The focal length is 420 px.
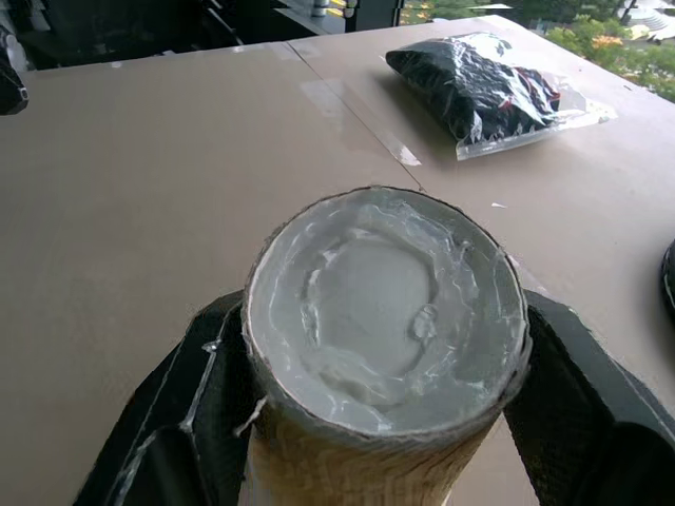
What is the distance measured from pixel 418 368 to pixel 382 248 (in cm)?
2.4

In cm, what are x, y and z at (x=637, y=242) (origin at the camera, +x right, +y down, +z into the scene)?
(23.9, -0.8, 32.5)

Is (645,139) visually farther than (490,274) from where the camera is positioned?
Yes

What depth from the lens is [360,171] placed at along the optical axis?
1.227ft

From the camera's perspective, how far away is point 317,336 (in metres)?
0.073

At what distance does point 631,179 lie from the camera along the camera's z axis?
0.385 m

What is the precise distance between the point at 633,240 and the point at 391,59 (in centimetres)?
32.6

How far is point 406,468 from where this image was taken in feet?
0.217

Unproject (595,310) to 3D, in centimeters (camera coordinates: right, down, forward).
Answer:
(17.5, 3.8, 27.6)

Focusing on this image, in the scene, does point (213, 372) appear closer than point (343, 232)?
Yes

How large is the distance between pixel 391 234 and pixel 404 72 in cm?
45.1

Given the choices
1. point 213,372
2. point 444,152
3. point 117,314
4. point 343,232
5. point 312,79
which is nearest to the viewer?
point 213,372

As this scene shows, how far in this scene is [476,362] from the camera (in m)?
0.069

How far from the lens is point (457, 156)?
39.8 centimetres

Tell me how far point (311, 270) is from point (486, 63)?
0.442m

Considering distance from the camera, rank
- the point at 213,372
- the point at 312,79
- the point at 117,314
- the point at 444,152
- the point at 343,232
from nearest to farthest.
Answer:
the point at 213,372
the point at 343,232
the point at 117,314
the point at 444,152
the point at 312,79

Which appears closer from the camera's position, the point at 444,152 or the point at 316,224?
the point at 316,224

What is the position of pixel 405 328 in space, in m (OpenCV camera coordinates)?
(0.013, 0.013, 0.074)

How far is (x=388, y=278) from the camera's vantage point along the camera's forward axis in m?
0.079

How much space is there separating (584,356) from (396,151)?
35.3 centimetres

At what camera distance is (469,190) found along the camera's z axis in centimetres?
36.2

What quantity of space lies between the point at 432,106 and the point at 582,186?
0.536 ft

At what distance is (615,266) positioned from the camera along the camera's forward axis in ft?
1.003
